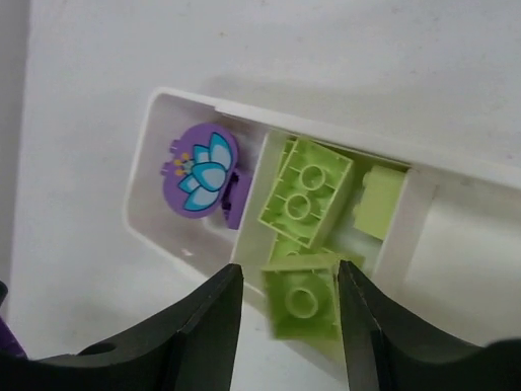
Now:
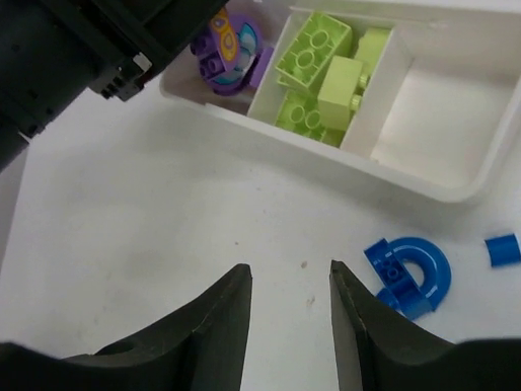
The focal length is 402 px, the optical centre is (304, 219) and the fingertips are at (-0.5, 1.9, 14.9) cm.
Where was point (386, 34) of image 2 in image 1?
[401, 177]
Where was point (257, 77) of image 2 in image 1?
[237, 211]
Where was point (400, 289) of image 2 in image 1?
out of view
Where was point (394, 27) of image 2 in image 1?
[409, 171]
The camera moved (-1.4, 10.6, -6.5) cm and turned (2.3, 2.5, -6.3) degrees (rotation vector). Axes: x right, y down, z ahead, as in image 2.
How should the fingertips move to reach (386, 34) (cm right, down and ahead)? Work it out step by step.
Same point in image 1: (401, 177)
Lens distortion: small
Corrected for the turn = (401, 177) rotated by (-2.3, -2.5, 6.3) degrees = (385, 203)
Parallax in y = 203 - 34 = 169 px
Pixels from centre = 203 - 219 = -16 px
Depth = (focal length * move down - pixels from centre * move ahead) / parallax = (402 * 10.6 - (-16) * (-6.5)) / 169 = (4261.2 - 104) / 169 = 4157.2 / 169 = 24.6 cm
Right of the camera = (x - centre x) * depth / focal length = (386 - 304) * 24.6 / 402 = 5.0 cm
Down from the camera = (y - centre y) * depth / focal length = (34 - 219) * 24.6 / 402 = -11.3 cm
From the fingertips = (right, down, depth) - fingertips = (5.0, -11.3, 24.6) - (-0.5, 1.9, 14.9) = (5.5, -13.2, 9.7) cm
Is that point where the fingertips would close? no
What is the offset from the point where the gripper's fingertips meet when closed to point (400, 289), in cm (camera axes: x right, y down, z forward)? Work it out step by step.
Same point in image 1: out of view, so can't triangulate
Estimated depth: about 23.2 cm
Right of the camera = (x - centre x) * depth / focal length = (400 - 304) * 23.2 / 402 = 5.5 cm
Down from the camera = (y - centre y) * depth / focal length = (289 - 219) * 23.2 / 402 = 4.0 cm
From the fingertips = (right, down, depth) - fingertips = (5.5, 4.0, 23.2) - (-0.5, 1.9, 14.9) = (6.0, 2.1, 8.3) cm
Is that point where the fingertips would close? no
